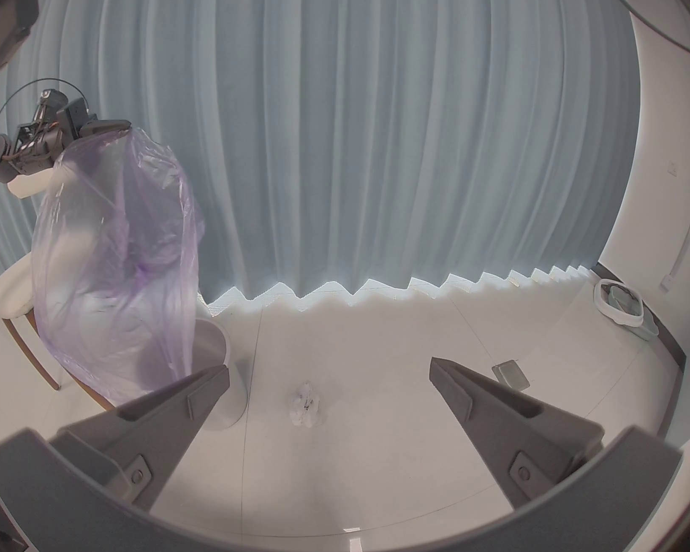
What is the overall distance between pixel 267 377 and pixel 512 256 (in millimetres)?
1090

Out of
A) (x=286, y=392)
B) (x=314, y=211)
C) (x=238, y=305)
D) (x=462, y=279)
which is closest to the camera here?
(x=286, y=392)

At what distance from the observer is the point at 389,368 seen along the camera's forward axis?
0.628 meters

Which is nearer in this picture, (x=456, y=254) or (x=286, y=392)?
(x=286, y=392)

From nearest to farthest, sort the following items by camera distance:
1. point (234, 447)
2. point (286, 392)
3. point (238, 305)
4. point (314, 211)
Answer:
point (234, 447)
point (286, 392)
point (314, 211)
point (238, 305)

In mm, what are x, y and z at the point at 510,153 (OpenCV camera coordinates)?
(584, -412, 587)

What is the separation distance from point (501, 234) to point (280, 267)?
0.914m

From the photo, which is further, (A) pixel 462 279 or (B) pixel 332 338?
(A) pixel 462 279

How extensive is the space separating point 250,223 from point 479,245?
2.847ft

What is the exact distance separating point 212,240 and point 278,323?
37.5 centimetres

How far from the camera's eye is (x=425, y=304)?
2.744ft

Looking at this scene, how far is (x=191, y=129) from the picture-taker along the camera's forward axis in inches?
18.45

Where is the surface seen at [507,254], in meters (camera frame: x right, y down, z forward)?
(0.728, -0.087, 0.849)

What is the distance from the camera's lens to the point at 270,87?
0.443m

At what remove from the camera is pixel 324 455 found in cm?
43.3

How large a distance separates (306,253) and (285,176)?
0.259m

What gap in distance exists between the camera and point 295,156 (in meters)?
0.523

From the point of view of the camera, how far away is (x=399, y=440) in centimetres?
46.3

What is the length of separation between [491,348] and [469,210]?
489 millimetres

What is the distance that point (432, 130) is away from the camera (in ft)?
1.745

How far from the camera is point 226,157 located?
19.20 inches

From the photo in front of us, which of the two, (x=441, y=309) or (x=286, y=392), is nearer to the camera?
(x=286, y=392)

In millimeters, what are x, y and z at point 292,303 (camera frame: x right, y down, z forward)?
(-200, 106, 827)
